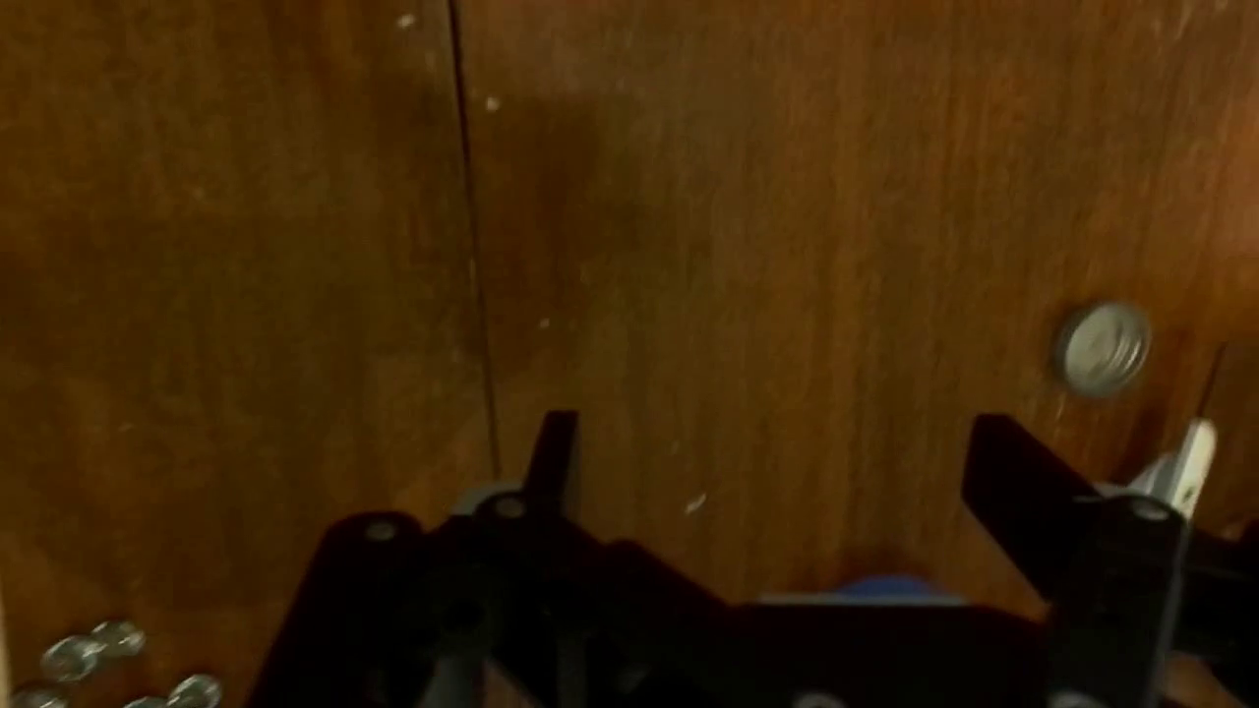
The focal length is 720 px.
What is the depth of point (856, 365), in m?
0.327
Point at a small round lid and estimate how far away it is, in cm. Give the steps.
Pixel: (1103, 348)
Edges: (1070, 390), (1133, 306)
Apparent size = √((1133 - 1070)² + (390 - 306)²) = 105 px
Physical size ≈ 4.8 cm
Distance from the camera = focal length · physical size / apparent size = 720 · 4.8 / 105 = 32.9 cm
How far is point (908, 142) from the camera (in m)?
0.300
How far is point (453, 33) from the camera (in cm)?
25.8
